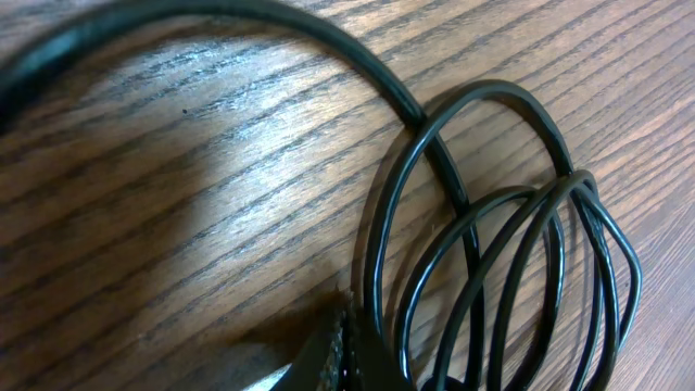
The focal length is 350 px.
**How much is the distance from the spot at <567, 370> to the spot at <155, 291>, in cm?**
It's about 19.1 cm.

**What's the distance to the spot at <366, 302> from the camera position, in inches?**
The depth is 3.9 in.

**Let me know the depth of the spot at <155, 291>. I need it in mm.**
74 mm, roughly.

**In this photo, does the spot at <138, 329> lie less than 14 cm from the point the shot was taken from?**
Yes.

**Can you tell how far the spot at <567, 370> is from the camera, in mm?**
Depth: 173 mm.

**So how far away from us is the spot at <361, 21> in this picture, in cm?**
That's 8.8 cm.

